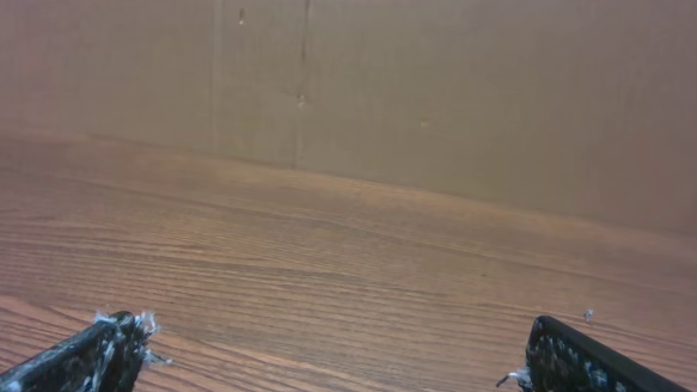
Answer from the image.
How far into the scene is the point at 133,18, counting from the camera in centimetres? -> That's 58.8 centimeters.
How far into the scene is the point at 89,354, counting from the camera in centimetres? -> That's 7.2 centimeters.
How far into the scene is the point at 111,202, counting from the camera in centimetres? -> That's 48.5 centimeters.
How far into the scene is the point at 1,261, counting from the camera in centimetres? -> That's 36.5 centimeters.
